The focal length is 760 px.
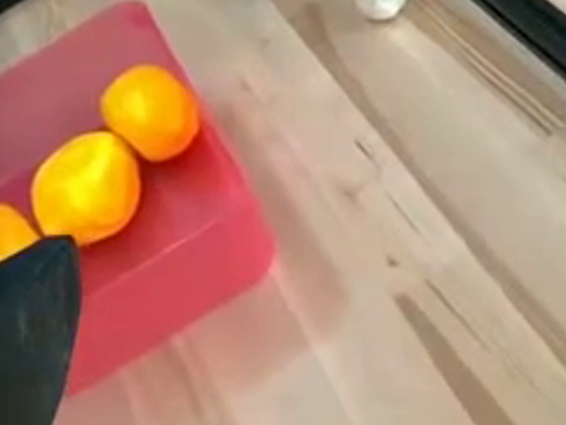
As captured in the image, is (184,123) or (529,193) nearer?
(529,193)

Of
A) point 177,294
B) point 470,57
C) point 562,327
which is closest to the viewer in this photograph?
point 562,327

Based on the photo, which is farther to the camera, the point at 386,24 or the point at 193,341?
the point at 386,24

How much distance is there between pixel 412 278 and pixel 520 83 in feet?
0.41

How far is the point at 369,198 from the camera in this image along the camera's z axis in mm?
398

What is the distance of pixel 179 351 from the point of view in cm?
38.8

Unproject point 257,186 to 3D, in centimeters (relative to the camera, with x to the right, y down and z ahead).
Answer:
(-1.4, -1.5, 42.6)

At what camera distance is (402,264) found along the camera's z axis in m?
0.37

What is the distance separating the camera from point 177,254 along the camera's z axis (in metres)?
0.34

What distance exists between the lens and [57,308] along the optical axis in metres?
0.10

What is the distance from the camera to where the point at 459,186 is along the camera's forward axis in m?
0.38

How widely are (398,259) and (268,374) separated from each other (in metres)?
0.08

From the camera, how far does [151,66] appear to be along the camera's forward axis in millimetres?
441

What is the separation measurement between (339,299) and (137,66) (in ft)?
0.60

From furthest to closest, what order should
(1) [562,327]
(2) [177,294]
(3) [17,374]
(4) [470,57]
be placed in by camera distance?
(4) [470,57] > (2) [177,294] > (1) [562,327] > (3) [17,374]

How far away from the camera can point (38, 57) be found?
1.472ft

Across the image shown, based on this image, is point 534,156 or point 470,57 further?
point 470,57

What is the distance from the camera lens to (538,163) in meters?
0.38

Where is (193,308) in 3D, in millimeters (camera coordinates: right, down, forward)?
(-44, 47, 383)

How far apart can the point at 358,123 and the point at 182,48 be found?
15.2cm

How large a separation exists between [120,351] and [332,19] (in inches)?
9.45

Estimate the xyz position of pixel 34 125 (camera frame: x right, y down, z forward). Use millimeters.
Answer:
(-156, -55, 477)

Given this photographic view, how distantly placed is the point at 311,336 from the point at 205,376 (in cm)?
5.5
